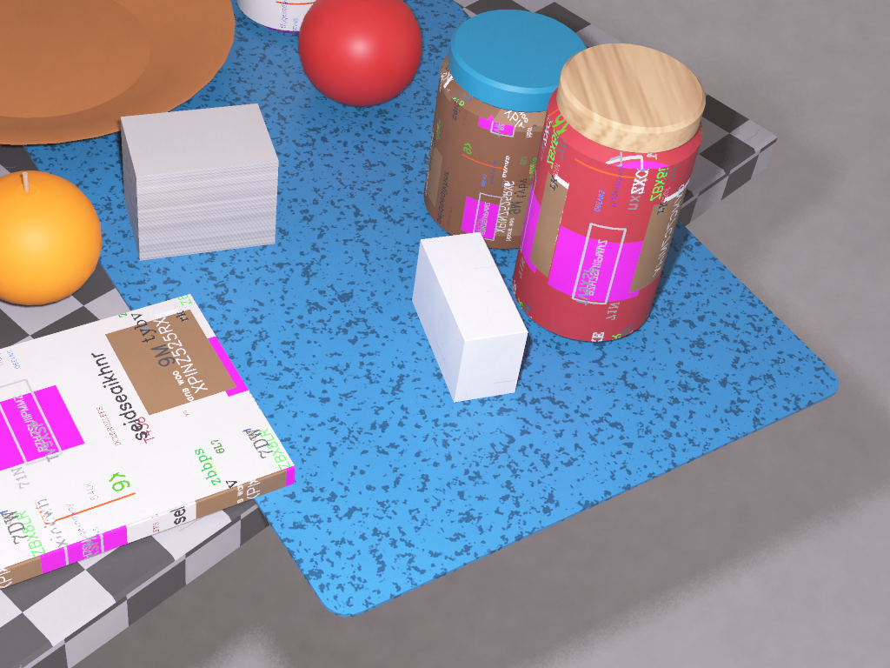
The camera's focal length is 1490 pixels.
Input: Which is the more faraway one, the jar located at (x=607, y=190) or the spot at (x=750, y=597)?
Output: the spot at (x=750, y=597)
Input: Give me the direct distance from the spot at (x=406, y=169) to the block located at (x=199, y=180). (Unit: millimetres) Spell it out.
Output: one hundred forty-five millimetres
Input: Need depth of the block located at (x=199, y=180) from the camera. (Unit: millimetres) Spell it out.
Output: seven hundred forty-one millimetres
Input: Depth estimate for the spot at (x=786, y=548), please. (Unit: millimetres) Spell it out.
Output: one thousand six hundred seventy millimetres
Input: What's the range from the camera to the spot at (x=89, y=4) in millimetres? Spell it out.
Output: nine hundred twelve millimetres
